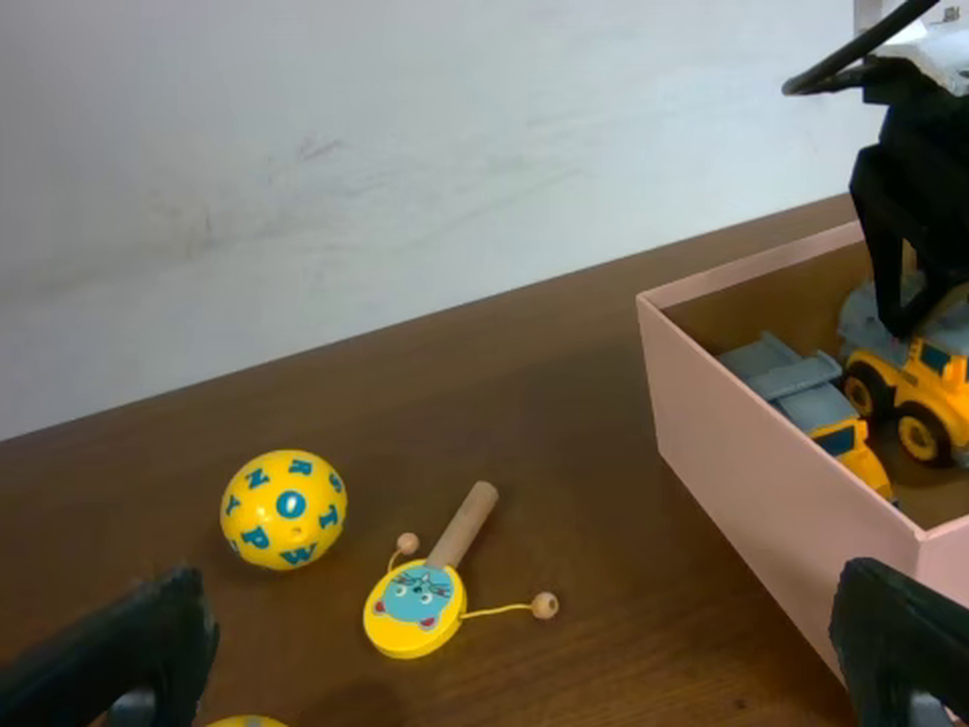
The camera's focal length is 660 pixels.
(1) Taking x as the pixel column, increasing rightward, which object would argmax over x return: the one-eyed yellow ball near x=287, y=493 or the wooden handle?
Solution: The wooden handle.
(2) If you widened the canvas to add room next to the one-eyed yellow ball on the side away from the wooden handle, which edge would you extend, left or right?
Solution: Left.
